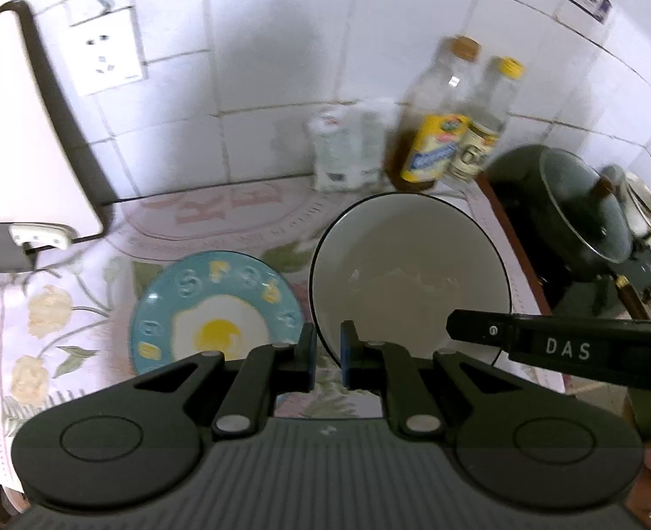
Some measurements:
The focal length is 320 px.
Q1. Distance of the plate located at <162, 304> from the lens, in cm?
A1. about 33.7 cm

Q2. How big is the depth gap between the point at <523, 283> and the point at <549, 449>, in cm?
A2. about 40.1 cm

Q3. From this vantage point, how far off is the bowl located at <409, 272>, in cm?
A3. about 20.1 cm

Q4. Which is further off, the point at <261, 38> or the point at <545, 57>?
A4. the point at <545, 57>

